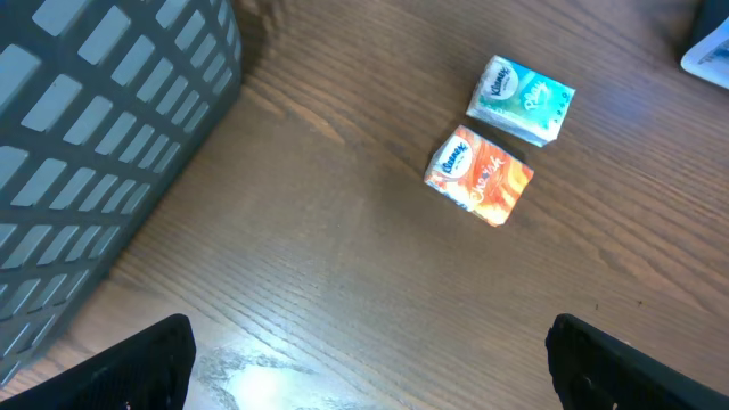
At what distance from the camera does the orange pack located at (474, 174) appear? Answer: 29.9 centimetres
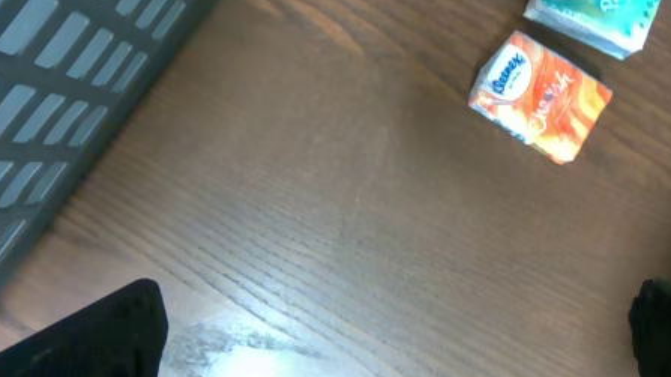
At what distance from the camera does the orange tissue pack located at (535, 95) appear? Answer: 29.8 centimetres
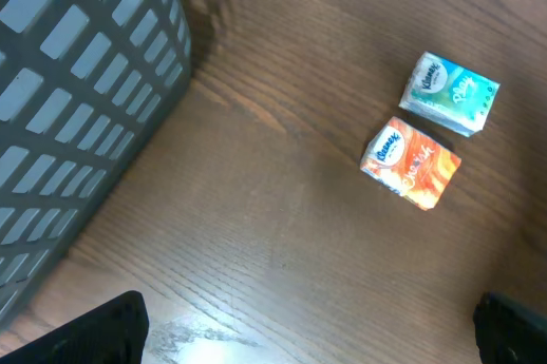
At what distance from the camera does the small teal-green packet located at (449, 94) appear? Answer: 30.6 centimetres
